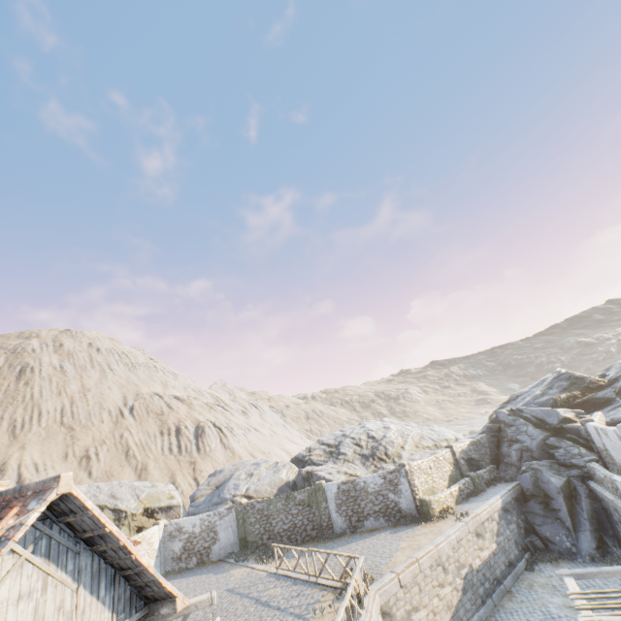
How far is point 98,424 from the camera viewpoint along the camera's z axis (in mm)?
51562

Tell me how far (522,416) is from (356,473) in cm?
1366

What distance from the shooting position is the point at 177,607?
6.82 meters

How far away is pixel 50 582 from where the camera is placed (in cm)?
556

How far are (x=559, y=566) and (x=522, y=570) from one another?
185 cm

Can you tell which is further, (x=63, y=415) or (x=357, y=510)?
(x=63, y=415)

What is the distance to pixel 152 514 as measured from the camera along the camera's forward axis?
23719mm

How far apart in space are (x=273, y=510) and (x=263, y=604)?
8.82 m

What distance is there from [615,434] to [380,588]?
13.0 m

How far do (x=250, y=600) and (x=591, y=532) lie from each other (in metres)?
18.3

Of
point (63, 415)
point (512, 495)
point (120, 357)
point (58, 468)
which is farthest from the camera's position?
point (120, 357)

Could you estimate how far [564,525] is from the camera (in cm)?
1805

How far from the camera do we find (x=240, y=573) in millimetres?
17656

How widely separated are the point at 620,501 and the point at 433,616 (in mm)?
10142

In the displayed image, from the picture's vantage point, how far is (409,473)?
2008 cm

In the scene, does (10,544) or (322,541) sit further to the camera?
(322,541)

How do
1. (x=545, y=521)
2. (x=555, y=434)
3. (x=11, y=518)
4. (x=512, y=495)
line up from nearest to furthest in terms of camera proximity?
(x=11, y=518), (x=545, y=521), (x=512, y=495), (x=555, y=434)

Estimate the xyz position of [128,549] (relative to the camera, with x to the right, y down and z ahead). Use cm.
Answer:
(-367, 482, 626)

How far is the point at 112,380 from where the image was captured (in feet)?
220

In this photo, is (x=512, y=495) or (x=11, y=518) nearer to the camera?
(x=11, y=518)

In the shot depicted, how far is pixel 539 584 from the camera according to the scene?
15.7 meters

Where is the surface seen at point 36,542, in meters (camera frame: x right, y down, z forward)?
(-4.89, 4.15, 5.54)

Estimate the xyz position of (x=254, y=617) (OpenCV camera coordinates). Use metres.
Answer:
(-2.21, 12.15, 12.28)
